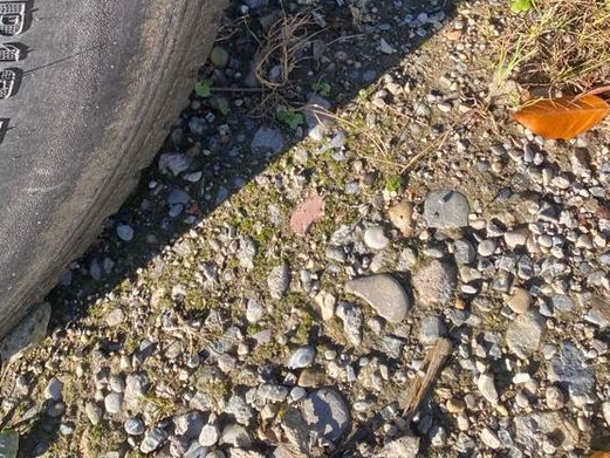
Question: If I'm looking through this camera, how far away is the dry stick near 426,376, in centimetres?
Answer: It's 80.2 cm away.

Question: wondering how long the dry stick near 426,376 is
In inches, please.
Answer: around 1.9 in

